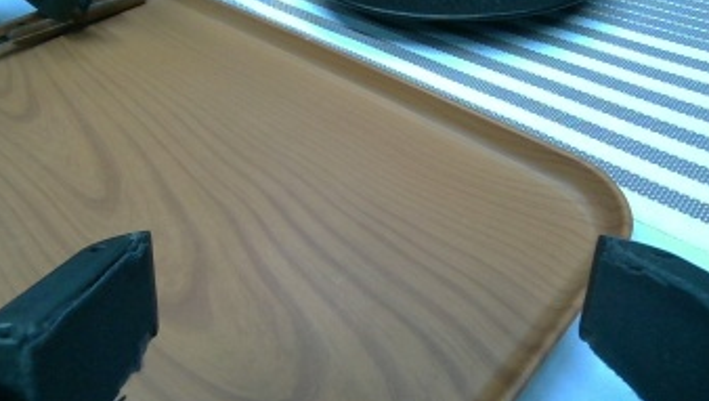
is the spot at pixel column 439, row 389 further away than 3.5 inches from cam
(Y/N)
Y

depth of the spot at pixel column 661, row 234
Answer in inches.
Approximately 7.1 inches

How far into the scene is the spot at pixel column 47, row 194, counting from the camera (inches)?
Approximately 7.7 inches

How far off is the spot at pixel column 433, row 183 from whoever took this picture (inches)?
Approximately 7.6 inches

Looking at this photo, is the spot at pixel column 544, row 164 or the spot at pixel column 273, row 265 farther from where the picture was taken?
The spot at pixel column 544, row 164

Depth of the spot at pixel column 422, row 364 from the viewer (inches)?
Approximately 5.5 inches

